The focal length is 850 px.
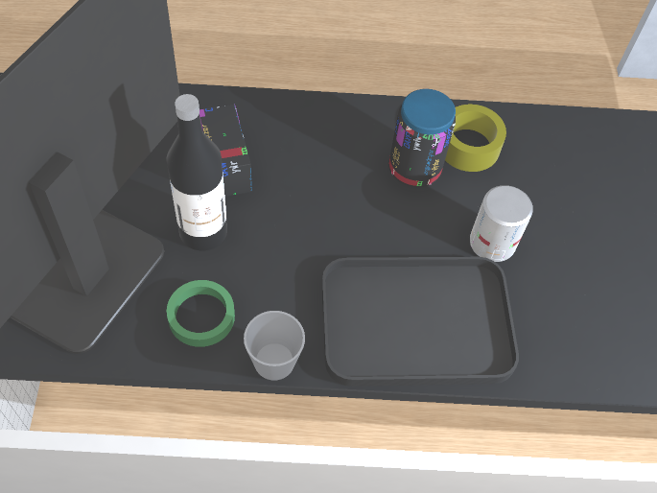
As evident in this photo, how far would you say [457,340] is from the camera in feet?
4.130

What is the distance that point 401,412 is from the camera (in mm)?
2089

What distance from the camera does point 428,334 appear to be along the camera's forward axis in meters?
1.261

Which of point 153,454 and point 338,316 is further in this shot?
point 338,316

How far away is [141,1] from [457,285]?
61.7 cm

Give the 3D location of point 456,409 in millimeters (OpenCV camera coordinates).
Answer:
(315, 402, 2103)

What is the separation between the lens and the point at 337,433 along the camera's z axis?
2053 mm

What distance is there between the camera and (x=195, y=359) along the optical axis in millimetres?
1223

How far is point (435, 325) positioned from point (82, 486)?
1.797 feet

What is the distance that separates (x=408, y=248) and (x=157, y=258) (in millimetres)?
390

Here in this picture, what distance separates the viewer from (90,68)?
104.3cm

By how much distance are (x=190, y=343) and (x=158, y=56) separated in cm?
41.1

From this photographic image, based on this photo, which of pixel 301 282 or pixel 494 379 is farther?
pixel 301 282

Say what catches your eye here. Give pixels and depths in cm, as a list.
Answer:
- jar (422, 137): 129.1 cm
- cup (274, 343): 123.8 cm
- can (501, 223): 124.6 cm

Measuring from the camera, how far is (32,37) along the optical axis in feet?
8.774

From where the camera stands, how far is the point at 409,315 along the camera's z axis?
1.276 meters

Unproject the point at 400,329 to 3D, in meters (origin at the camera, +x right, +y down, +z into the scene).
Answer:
(0.107, 0.123, 1.263)
